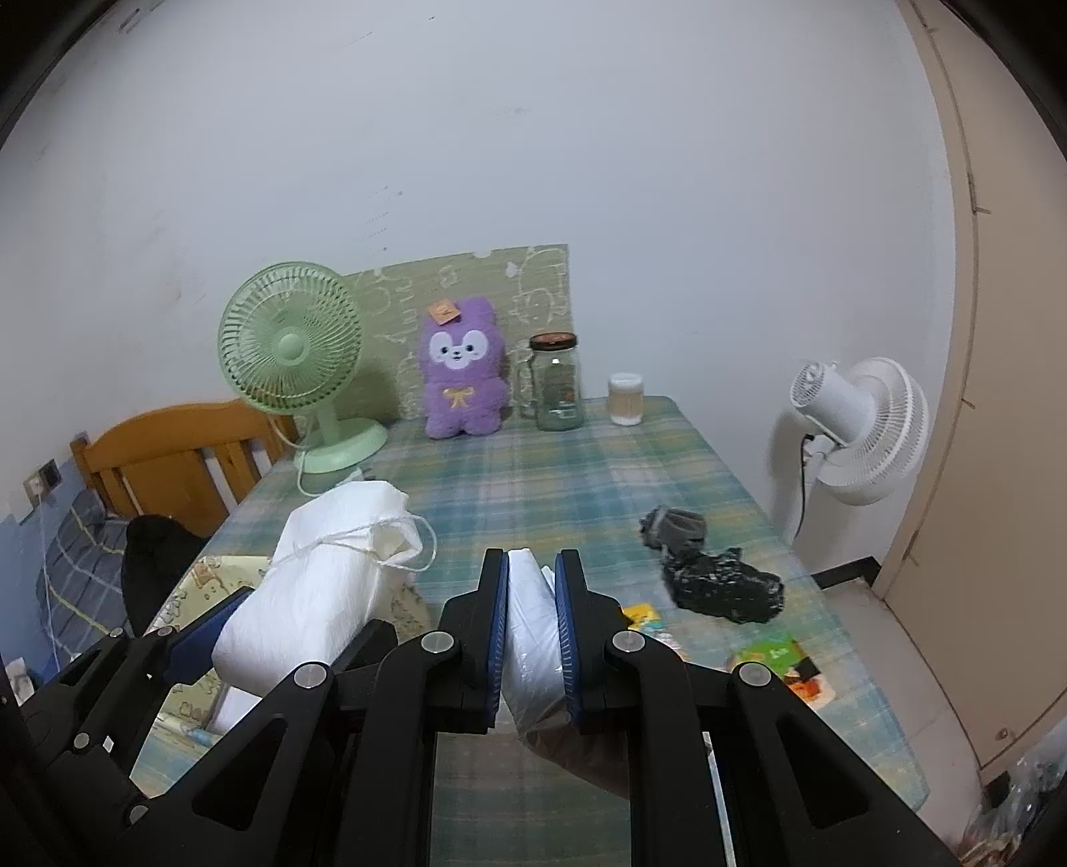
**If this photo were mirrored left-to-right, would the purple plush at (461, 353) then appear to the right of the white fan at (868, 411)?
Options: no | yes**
yes

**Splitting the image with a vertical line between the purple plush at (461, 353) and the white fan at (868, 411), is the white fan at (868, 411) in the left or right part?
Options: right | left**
right

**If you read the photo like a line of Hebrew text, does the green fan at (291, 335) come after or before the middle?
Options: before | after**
after

